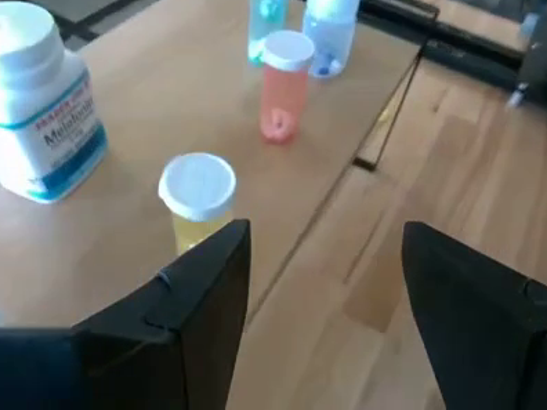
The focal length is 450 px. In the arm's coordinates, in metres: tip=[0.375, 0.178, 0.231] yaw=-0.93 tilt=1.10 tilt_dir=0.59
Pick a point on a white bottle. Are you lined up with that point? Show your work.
White bottle: at (24, 100)
Where the gripper would land, going straight down: (297, 374)
Offset right in the image: about -0.116 m
Offset up in the image: about 0.077 m
Image right, in the arm's axes = (cos(yaw), sin(yaw)) = (cos(-0.93), sin(-0.93)) = (0.598, -0.802)
Image up, in the arm's axes = (-sin(yaw), cos(yaw)) = (0.802, 0.598)
Move = offset right * image right + offset up * image up = -0.116 * (0.598, -0.802) + 0.077 * (0.802, 0.598) = (-0.008, 0.139) m
Target = tip + move = (0.375, 0.178) + (-0.008, 0.139) = (0.367, 0.317) m
Length of the move = sqrt((-0.008)^2 + 0.139^2) = 0.139 m
Lined up (within 0.02 m)? 0.139 >= 0.02, so no
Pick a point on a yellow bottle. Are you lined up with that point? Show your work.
Yellow bottle: at (199, 195)
Where the gripper would land, going straight down: (297, 374)
Offset right in the image: about -0.041 m
Offset up in the image: about 0.040 m
Image right, in the arm's axes = (cos(yaw), sin(yaw)) = (cos(-0.93), sin(-0.93)) = (0.598, -0.802)
Image up, in the arm's axes = (-sin(yaw), cos(yaw)) = (0.802, 0.598)
Move = offset right * image right + offset up * image up = -0.041 * (0.598, -0.802) + 0.040 * (0.802, 0.598) = (0.008, 0.057) m
Target = tip + move = (0.375, 0.178) + (0.008, 0.057) = (0.383, 0.235) m
Length of the move = sqrt(0.008^2 + 0.057^2) = 0.058 m
Lined up (within 0.02 m)? 0.058 >= 0.02, so no
